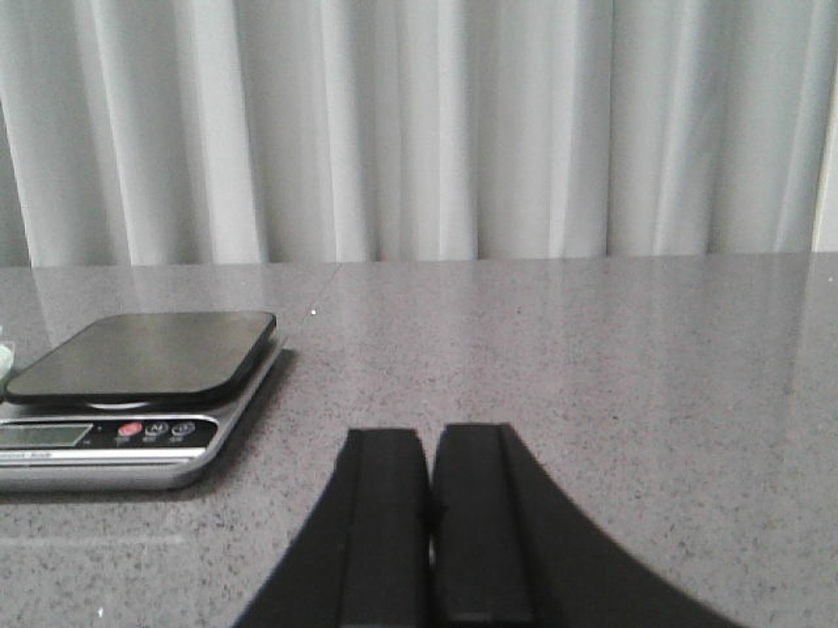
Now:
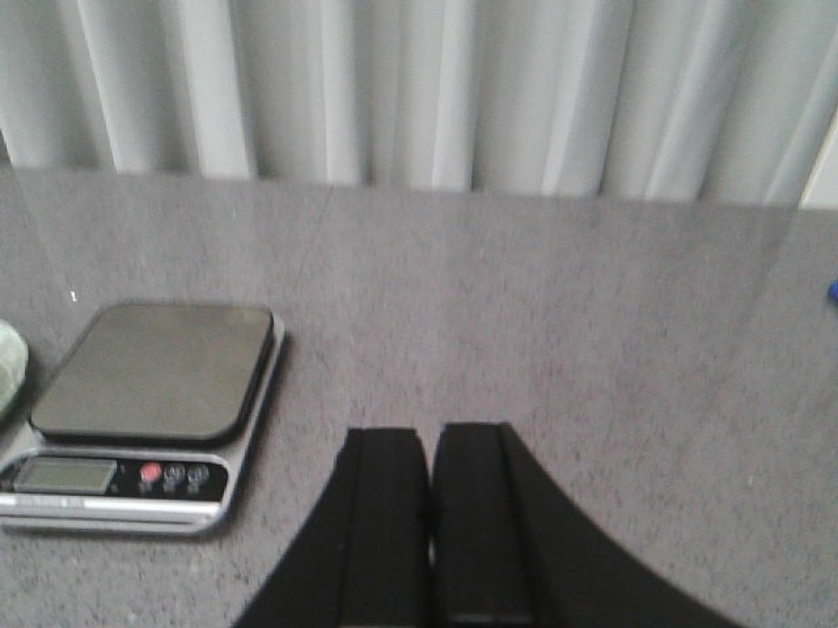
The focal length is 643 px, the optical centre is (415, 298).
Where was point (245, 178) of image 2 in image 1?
[256, 263]
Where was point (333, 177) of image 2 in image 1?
[342, 257]
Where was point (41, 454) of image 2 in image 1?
[13, 422]
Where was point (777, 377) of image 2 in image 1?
[825, 354]
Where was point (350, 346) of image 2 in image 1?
[357, 354]
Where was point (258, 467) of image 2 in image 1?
[253, 441]
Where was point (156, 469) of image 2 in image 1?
[137, 426]
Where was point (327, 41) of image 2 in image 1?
[333, 123]
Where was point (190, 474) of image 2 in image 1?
[174, 428]
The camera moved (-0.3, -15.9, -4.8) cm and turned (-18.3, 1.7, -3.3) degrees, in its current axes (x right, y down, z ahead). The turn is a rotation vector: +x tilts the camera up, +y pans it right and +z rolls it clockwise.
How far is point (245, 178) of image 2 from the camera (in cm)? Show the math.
In image 1: (256, 263)
Lens distortion: small
Without the rotation = (256, 263) rotated by (18.3, -1.7, 3.3) degrees = (231, 34)
Shift in y = 34 - 178 = -144 px
Pixels from centre = 34 - 298 = -264 px
Depth = (focal length · move down - pixels from centre · move ahead) / shift = (643 · (-15.9) - (-264) · (-4.8)) / (-144) = (-10223.7 - 1267.2) / (-144) = -11490.9 / (-144) = 79.8 cm
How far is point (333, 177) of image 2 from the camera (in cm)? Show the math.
In image 1: (342, 257)
Lens distortion: small
Without the rotation = (342, 257) rotated by (18.3, -1.7, 3.3) degrees = (325, 33)
Shift in y = 33 - 177 = -144 px
Pixels from centre = 33 - 298 = -265 px
Depth = (focal length · move down - pixels from centre · move ahead) / shift = (643 · (-15.9) - (-265) · (-4.8)) / (-144) = (-10223.7 - 1272) / (-144) = -11495.7 / (-144) = 79.8 cm
